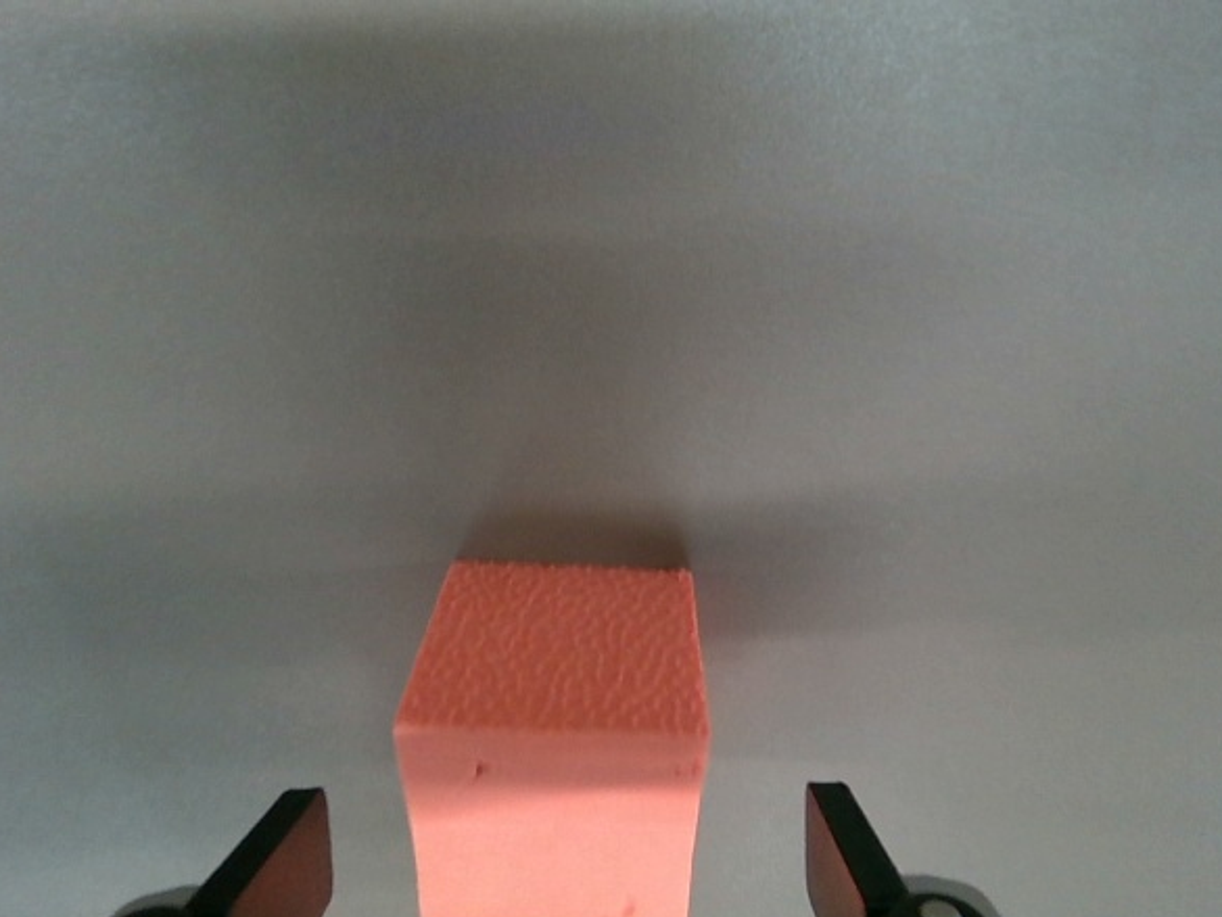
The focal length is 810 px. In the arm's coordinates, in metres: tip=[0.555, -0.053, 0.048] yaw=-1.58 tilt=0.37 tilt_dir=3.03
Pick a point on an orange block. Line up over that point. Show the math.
Orange block: pixel (554, 715)
Going straight down, the gripper lands at: (568, 798)
Gap right in the image ≈ -0.003 m
Gap up in the image ≈ 0.016 m
Image right, in the arm's axes = (cos(yaw), sin(yaw)) = (cos(-1.58), sin(-1.58)) = (-0.009, -1.000)
Image up, in the arm's axes = (-sin(yaw), cos(yaw)) = (1.000, -0.009)
Move = gap right × image right + gap up × image up = -0.003 × (-0.009, -1.000) + 0.016 × (1.000, -0.009) = (0.016, 0.003) m
Goal = tip + move = (0.555, -0.053) + (0.016, 0.003) = (0.571, -0.050) m
Length of the move = √(0.016² + 0.003²) = 0.016 m
Lined up before the move (within 0.02 m)? 0.016 < 0.02, so yes
